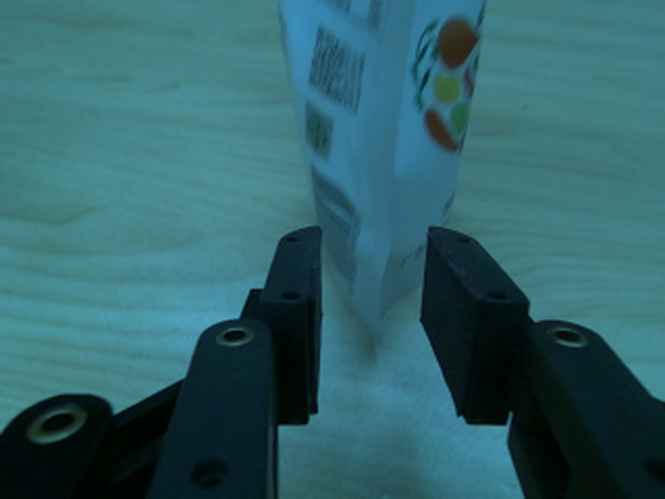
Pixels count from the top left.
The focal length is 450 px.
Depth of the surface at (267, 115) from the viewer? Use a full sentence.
Seen from the camera, the surface at (267, 115) lies at a depth of 22.8 cm.

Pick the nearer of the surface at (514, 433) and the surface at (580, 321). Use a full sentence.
Measured from the camera, the closer of the surface at (514, 433) and the surface at (580, 321) is the surface at (514, 433).

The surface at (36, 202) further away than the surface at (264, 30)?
no

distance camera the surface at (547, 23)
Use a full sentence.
In camera coordinates, the surface at (547, 23) has a depth of 28.2 cm.

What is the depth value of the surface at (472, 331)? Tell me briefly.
The surface at (472, 331) is at a depth of 7.4 cm.

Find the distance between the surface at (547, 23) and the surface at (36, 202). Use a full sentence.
The distance from the surface at (547, 23) to the surface at (36, 202) is 30.3 cm.

